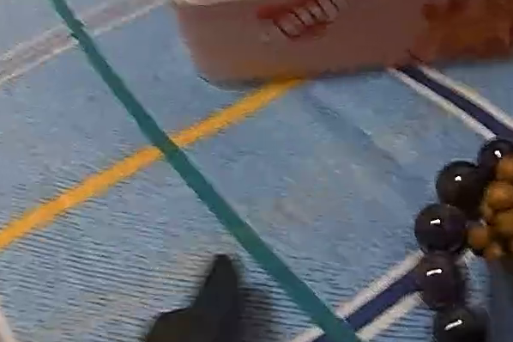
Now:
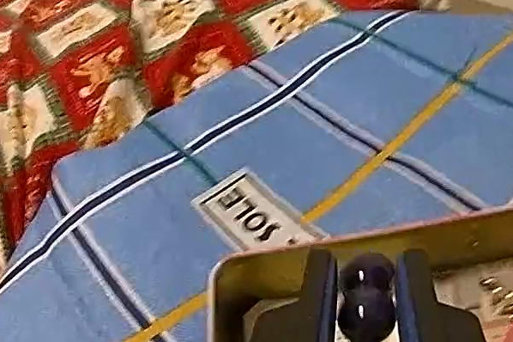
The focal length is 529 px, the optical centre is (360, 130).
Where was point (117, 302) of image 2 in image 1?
out of view
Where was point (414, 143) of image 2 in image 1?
out of view
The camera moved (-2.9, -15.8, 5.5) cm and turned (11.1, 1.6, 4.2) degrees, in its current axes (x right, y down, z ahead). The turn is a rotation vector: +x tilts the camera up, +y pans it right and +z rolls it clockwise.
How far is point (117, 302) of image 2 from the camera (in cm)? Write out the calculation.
Match in image 1: out of view, so can't triangulate
Depth by eye ≈ 22.1 cm
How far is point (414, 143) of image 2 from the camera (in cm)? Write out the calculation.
Match in image 1: out of view, so can't triangulate
Depth by eye ≈ 29.6 cm
